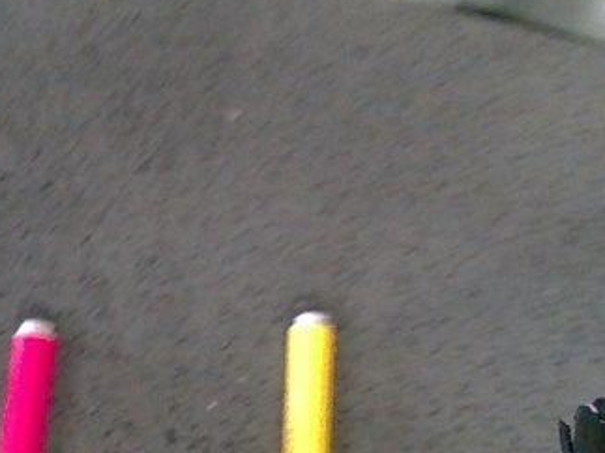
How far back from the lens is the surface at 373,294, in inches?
About 11.8 in.
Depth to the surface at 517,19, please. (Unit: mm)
About 365 mm.
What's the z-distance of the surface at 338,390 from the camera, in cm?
About 28.6 cm.
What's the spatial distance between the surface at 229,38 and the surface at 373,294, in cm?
About 12.8 cm.
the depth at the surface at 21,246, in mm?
About 284 mm.
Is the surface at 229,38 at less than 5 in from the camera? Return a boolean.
False
